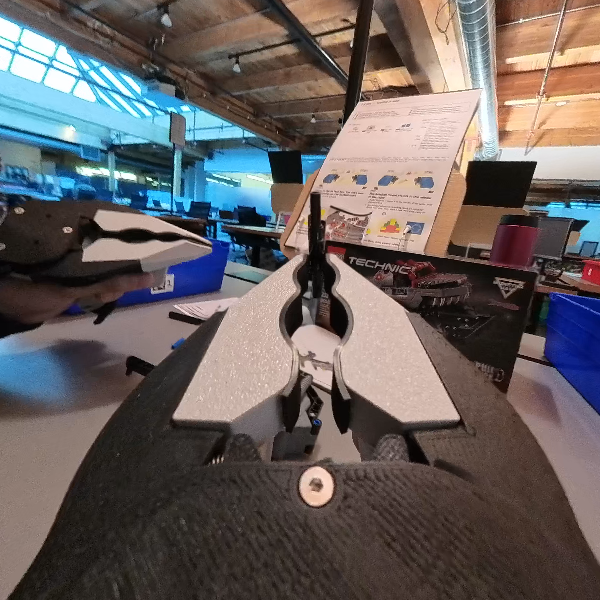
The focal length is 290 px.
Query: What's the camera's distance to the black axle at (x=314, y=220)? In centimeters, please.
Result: 13.5 cm
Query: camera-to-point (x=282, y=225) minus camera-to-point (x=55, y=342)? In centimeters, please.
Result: 218.3 cm
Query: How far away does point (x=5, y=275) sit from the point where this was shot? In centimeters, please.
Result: 24.4 cm
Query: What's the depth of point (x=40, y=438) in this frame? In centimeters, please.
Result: 21.1 cm
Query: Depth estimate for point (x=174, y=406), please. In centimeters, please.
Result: 7.0 cm
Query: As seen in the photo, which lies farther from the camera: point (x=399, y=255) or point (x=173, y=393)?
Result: Point (x=399, y=255)
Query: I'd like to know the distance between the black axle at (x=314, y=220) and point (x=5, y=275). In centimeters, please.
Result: 26.2 cm
